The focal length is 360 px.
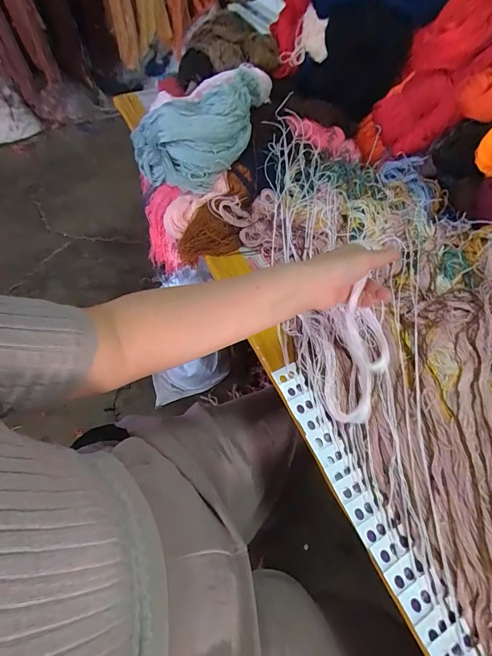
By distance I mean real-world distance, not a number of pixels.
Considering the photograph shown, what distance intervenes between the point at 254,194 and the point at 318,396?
383 mm

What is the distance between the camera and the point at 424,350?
0.483 meters

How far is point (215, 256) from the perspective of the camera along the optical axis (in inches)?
25.61

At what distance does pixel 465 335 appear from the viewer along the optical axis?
485 mm

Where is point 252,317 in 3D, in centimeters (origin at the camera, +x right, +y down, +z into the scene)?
(0.7, -1.1, 39.1)

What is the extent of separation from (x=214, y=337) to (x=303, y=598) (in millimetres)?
407

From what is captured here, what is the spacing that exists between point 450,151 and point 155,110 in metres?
0.490

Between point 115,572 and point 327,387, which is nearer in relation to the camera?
point 115,572

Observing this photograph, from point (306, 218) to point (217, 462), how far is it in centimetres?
42.4

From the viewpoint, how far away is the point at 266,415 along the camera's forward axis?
632 millimetres

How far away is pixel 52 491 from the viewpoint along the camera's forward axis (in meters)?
0.240

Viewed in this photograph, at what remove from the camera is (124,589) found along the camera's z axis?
0.276 metres

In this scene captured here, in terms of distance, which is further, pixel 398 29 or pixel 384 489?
pixel 398 29

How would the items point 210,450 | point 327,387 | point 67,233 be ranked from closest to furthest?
point 327,387 < point 210,450 < point 67,233

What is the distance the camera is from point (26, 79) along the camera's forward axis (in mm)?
1883

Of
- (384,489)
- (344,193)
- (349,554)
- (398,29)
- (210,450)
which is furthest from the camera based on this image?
(349,554)

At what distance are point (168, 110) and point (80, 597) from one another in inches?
27.49

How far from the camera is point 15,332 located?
254mm

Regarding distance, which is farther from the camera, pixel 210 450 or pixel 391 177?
pixel 391 177

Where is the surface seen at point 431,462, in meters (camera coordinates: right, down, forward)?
(0.213, 0.154, 0.416)

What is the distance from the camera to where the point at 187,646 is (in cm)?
34.0

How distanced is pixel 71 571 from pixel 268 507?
0.428m

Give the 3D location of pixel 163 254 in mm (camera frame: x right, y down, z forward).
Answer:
(-174, -154, 763)
